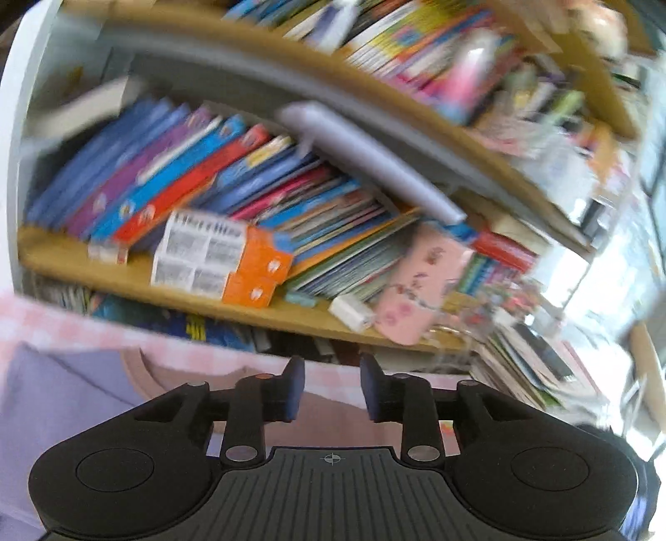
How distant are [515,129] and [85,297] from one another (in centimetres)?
60.9

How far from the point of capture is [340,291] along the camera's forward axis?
446 mm

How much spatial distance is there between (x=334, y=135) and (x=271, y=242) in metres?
0.15

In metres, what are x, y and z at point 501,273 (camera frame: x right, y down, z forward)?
(0.315, -0.026, 0.526)

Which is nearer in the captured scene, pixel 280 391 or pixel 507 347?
pixel 280 391

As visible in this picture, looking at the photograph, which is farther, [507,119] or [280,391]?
[507,119]

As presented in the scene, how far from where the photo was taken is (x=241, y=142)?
1.039 feet

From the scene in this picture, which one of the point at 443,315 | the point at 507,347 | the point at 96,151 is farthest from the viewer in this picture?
the point at 443,315

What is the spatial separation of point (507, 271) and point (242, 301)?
47.7 cm

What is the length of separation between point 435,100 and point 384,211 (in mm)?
166

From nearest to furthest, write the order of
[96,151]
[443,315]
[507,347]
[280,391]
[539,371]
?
[280,391] → [96,151] → [539,371] → [507,347] → [443,315]

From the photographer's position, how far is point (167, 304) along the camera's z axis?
31.9cm

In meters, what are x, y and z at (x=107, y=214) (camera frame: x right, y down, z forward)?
(-0.278, -0.090, 0.301)

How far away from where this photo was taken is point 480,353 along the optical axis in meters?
0.48

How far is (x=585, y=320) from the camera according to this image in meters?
1.23

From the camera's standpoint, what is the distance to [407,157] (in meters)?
0.45

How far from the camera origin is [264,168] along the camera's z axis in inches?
13.40

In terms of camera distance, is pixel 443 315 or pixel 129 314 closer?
pixel 129 314

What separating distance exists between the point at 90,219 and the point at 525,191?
58.2 centimetres

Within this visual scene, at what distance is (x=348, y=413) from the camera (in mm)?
327

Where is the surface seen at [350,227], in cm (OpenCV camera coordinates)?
(2.2, -7.9, 40.3)

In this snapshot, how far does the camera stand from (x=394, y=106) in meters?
0.30

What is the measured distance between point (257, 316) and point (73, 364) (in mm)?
218
